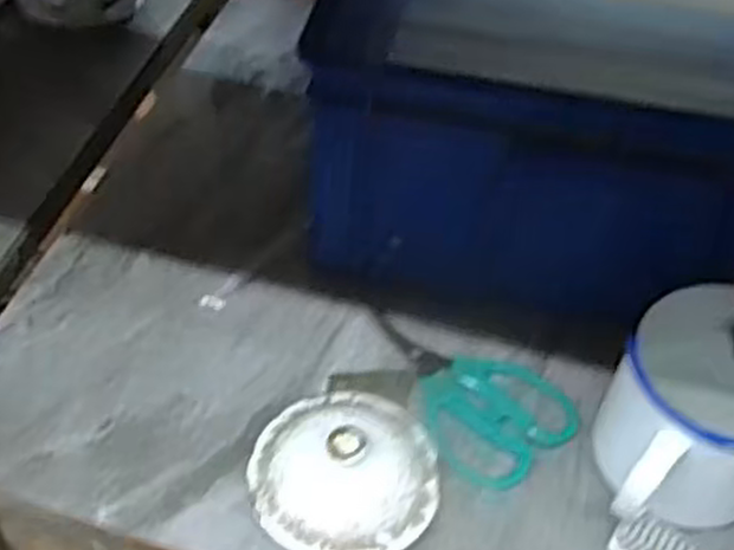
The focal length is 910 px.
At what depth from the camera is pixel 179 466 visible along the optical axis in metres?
0.504

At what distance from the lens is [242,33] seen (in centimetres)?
79.4

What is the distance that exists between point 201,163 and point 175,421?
0.242m

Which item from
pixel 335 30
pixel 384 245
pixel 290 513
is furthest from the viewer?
pixel 384 245

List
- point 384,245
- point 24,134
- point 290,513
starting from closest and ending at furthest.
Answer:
point 290,513, point 384,245, point 24,134

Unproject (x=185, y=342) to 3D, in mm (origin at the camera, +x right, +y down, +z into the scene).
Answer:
(-115, 43, 566)

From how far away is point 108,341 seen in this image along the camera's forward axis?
1.851ft

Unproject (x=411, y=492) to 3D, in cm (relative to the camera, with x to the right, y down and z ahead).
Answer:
(2.3, 11.6, 47.8)

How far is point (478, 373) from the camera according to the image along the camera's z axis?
0.556m

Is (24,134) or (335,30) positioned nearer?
(335,30)

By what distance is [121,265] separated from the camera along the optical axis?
0.610 m

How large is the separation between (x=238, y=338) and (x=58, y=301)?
0.120 metres

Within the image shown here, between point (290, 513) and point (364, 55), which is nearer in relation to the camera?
point (290, 513)

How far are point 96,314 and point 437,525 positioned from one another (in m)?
0.254

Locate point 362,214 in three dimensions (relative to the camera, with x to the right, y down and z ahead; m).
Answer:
(-0.004, -0.036, 0.574)

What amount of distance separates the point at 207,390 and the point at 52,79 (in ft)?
1.142

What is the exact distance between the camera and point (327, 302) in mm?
597

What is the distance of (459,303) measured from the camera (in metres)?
0.585

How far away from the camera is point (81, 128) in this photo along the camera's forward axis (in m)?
0.726

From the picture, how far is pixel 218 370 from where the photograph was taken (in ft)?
1.808

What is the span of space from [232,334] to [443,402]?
14.0 cm

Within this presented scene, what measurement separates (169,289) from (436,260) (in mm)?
175

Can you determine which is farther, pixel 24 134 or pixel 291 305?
pixel 24 134
